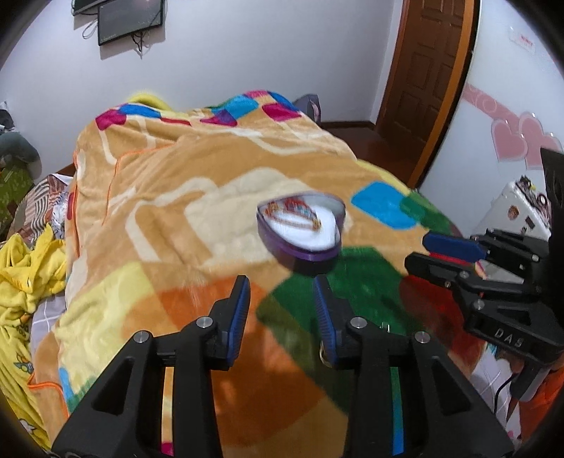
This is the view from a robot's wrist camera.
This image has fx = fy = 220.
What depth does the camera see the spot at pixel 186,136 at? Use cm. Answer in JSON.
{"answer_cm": 41.4}
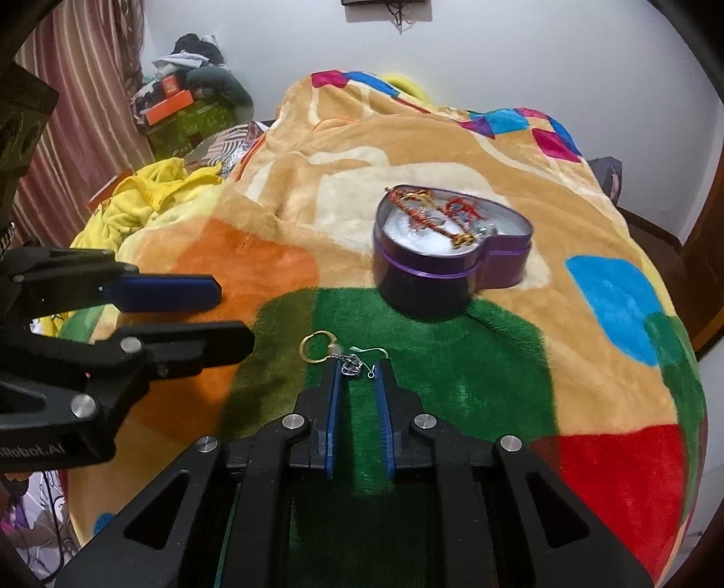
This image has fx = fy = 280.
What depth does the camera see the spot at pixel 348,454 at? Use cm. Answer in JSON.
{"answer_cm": 10.0}
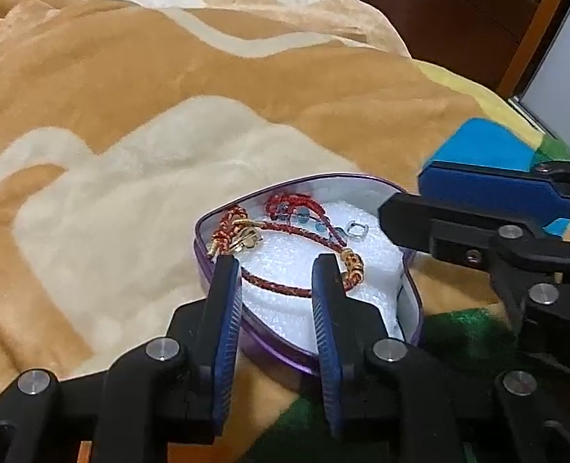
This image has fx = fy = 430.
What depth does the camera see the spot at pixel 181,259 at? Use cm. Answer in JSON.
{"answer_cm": 20.2}
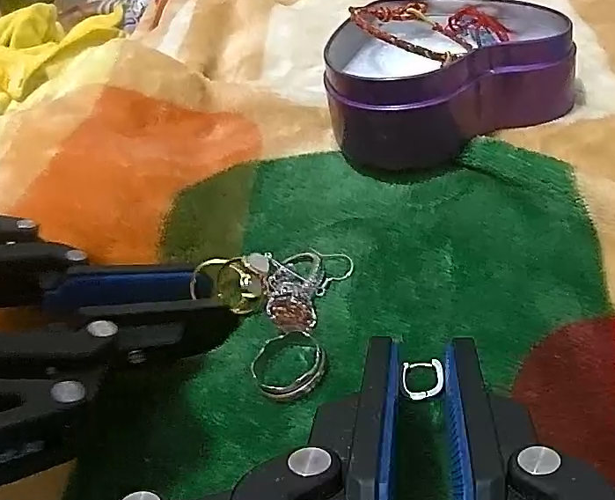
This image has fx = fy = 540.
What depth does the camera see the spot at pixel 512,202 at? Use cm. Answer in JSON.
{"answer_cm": 16.4}
